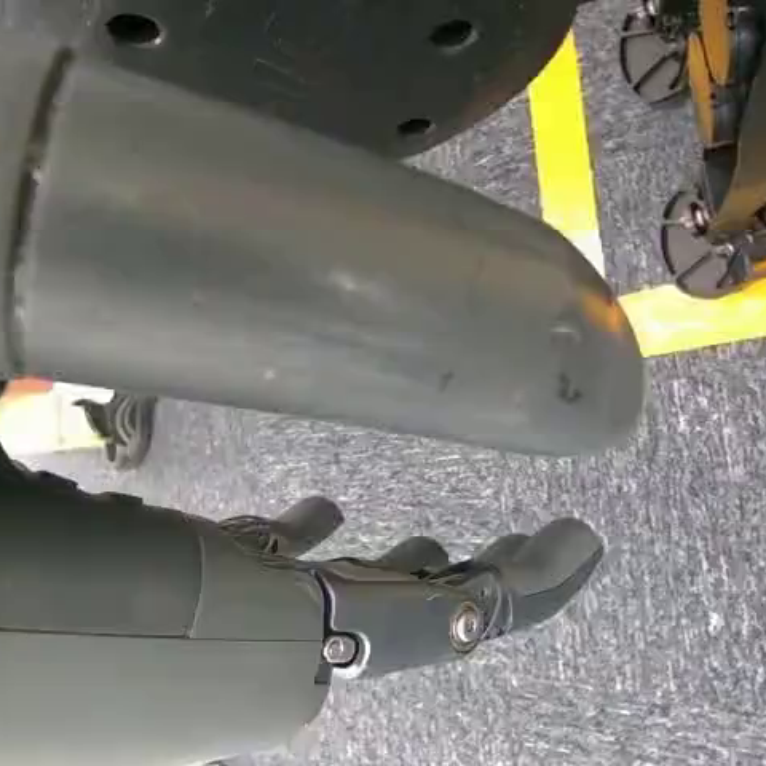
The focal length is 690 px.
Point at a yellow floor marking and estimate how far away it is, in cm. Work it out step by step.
Location: (552, 91)
Edges: (536, 160), (587, 153)
Apparent size = sqrt((587 - 536)**2 + (160 - 153)**2) = 51 px
True size ~ 5.4 cm
Distance = focal length * true size / apparent size = 690 * 5.4 / 51 = 73.1 cm
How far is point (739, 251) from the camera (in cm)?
55.4
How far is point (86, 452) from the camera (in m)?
1.592
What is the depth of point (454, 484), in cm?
80.9
